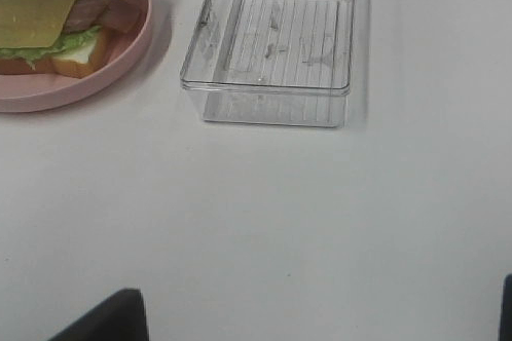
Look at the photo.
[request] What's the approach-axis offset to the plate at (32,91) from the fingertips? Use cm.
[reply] 34.4 centimeters
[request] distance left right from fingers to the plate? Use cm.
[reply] left 23.5 centimeters
